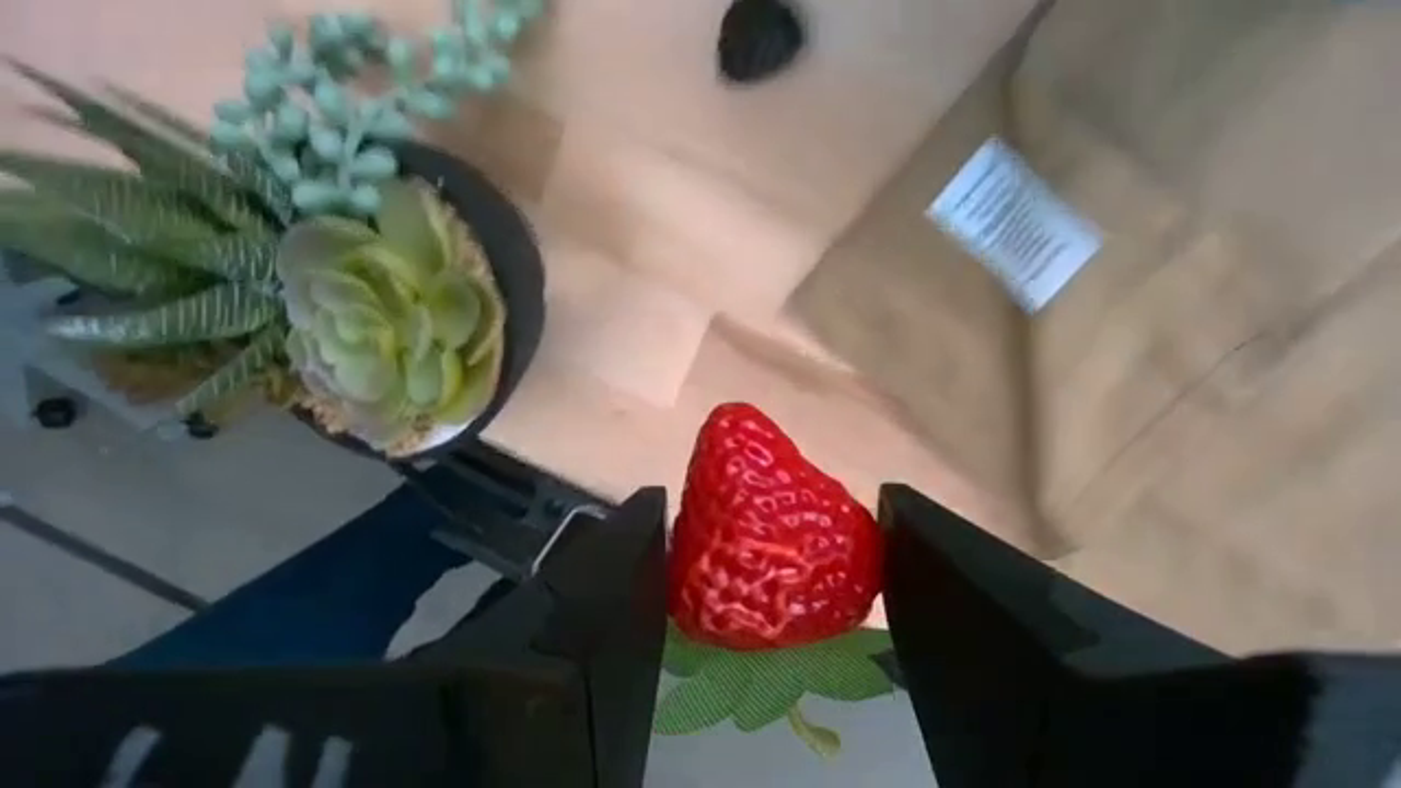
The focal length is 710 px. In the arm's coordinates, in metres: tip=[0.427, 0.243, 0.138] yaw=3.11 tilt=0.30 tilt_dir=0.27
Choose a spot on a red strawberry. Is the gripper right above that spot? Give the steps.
Red strawberry: pixel (776, 537)
Where the gripper would land: (783, 515)
Error right in the picture ≈ 0.002 m
Error up in the picture ≈ 0.006 m, ignoring height (the point only appears below the landing spot because of the viewpoint)
Picture right, in the arm's axes = (cos(yaw), sin(yaw)) = (cos(3.11), sin(3.11)) = (-1.000, 0.032)
Picture up, in the arm's axes = (-sin(yaw), cos(yaw)) = (-0.032, -1.000)
Move = error right × picture right + error up × picture up = 0.002 × (-1.000, 0.032) + 0.006 × (-0.032, -1.000) = (-0.002, -0.006) m
Target = tip + move = (0.427, 0.243) + (-0.002, -0.006) = (0.425, 0.237) m
Distance to move = √((-0.002)² + (-0.006)²) = 0.006 m
Lined up (within 0.02 m)? 0.006 < 0.02, so yes
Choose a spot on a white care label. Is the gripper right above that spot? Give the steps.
White care label: pixel (999, 209)
Where the gripper would land: (783, 515)
Error right in the picture ≈ 0.036 m
Error up in the picture ≈ 0.024 m
Picture right, in the arm's axes = (cos(yaw), sin(yaw)) = (cos(3.11), sin(3.11)) = (-1.000, 0.032)
Picture up, in the arm's axes = (-sin(yaw), cos(yaw)) = (-0.032, -1.000)
Move = error right × picture right + error up × picture up = 0.036 × (-1.000, 0.032) + 0.024 × (-0.032, -1.000) = (-0.037, -0.023) m
Target = tip + move = (0.427, 0.243) + (-0.037, -0.023) = (0.390, 0.220) m
Distance to move = √((-0.037)² + (-0.023)²) = 0.044 m
Lined up (within 0.02 m)? 0.044 ≥ 0.02, so no
